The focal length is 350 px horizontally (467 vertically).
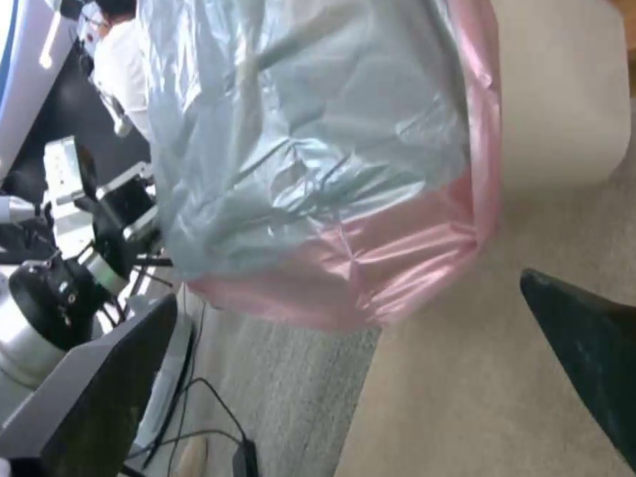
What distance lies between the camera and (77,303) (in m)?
0.291

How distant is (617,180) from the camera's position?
14.78 inches

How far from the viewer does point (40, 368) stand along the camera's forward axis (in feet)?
0.896

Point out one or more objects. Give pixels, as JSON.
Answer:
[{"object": "hard white bin", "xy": [557, 91]}]

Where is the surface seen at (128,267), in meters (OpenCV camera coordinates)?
(-0.166, 0.019, 0.307)

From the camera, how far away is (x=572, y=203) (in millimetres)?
408

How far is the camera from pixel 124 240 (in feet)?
0.968

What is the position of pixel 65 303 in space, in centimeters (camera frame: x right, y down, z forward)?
(-20.8, 4.0, 28.8)

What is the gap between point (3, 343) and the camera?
26.5 cm

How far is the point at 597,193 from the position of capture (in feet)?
1.272

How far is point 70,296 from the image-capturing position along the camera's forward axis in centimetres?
28.9
